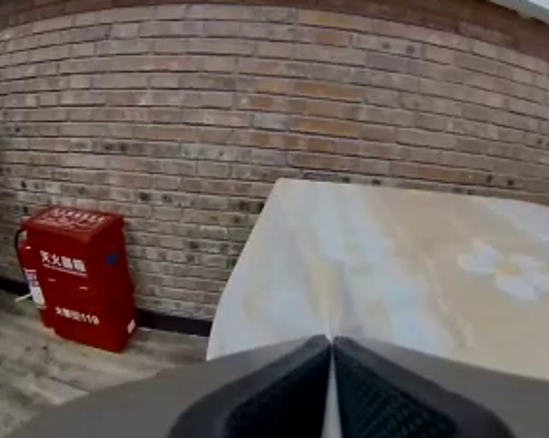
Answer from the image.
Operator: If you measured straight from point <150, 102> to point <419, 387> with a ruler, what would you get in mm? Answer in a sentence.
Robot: The real-world distance between point <150, 102> and point <419, 387> is approximately 1093 mm.
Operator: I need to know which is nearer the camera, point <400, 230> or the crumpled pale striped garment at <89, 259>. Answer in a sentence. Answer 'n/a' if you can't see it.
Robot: n/a
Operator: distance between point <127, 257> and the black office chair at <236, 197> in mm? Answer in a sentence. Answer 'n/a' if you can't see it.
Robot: n/a
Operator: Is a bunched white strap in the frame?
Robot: No.
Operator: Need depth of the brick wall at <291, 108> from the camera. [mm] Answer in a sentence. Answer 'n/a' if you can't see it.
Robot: From the lens, the brick wall at <291, 108> is about 900 mm away.
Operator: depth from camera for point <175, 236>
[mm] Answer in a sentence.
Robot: The scene depth at point <175, 236> is 1108 mm.
